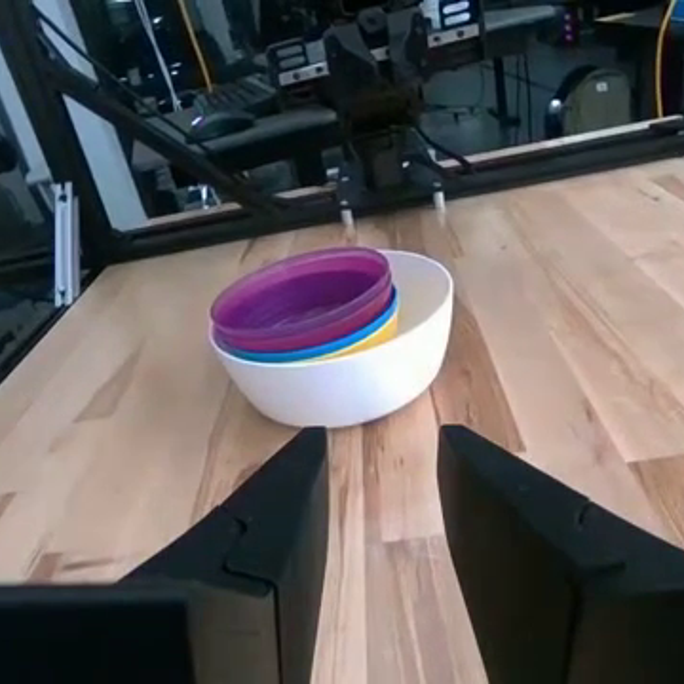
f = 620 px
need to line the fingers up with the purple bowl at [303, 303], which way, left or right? The answer is left.
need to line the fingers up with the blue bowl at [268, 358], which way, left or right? The answer is left.
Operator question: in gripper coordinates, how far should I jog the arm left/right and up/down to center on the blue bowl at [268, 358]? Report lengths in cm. The in-plane displacement from the gripper axis to the blue bowl at [268, 358] amounts to 4.4cm to the left and 7.4cm down.
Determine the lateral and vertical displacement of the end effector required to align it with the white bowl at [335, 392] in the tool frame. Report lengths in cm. To line the gripper up with the white bowl at [335, 392] in its own frame, it should move 0.7cm to the left and 9.1cm down.
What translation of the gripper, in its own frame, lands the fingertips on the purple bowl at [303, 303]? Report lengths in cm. You'd move 2.9cm to the left, 7.3cm down and 33.1cm forward.
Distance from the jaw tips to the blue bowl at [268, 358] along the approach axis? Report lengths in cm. About 22.8cm.
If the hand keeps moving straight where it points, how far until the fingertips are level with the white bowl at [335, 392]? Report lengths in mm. About 218mm along the axis.
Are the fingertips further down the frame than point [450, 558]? No.
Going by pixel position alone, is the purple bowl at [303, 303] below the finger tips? No.
